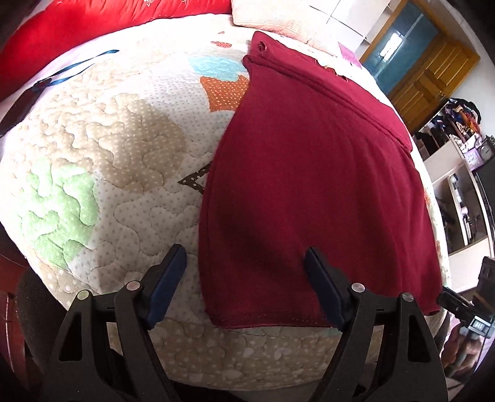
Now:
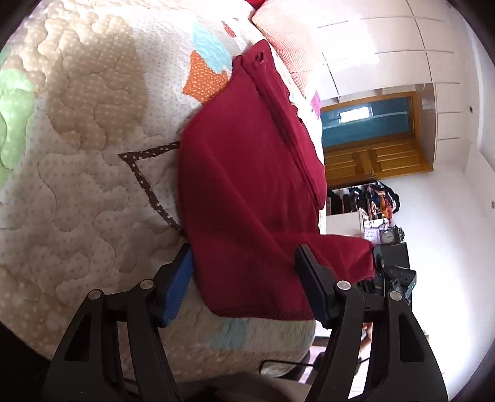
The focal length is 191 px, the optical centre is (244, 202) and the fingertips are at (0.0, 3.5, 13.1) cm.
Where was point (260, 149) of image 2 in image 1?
[314, 119]
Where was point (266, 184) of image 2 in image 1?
[336, 147]
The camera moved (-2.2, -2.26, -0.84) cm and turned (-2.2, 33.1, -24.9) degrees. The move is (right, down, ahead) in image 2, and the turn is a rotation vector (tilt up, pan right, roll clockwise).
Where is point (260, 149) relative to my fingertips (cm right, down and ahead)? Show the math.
Match in image 1: (314, 119)
Lens distortion: too large to triangulate
Depth: about 23.4 cm
Right of the camera: about 2.1 cm
Down from the camera: about -6.7 cm
Offset = (right, down, depth) - fingertips = (2.1, -6.7, 23.4) - (0.0, 3.5, 13.1) = (2.1, -10.2, 10.3) cm
Between the fingers? no
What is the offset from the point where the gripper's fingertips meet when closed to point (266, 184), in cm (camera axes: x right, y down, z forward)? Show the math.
Match in image 1: (336, 147)
Lens distortion: too large to triangulate
Depth: about 23.4 cm
Right of the camera = (x - centre x) * depth / focal length = (266 - 244) * 23.4 / 191 = 2.7 cm
Down from the camera = (y - centre y) * depth / focal length = (184 - 202) * 23.4 / 191 = -2.2 cm
Offset = (right, down, depth) - fingertips = (2.7, -2.2, 23.4) - (0.0, 3.5, 13.1) = (2.7, -5.7, 10.3) cm
Between the fingers? no
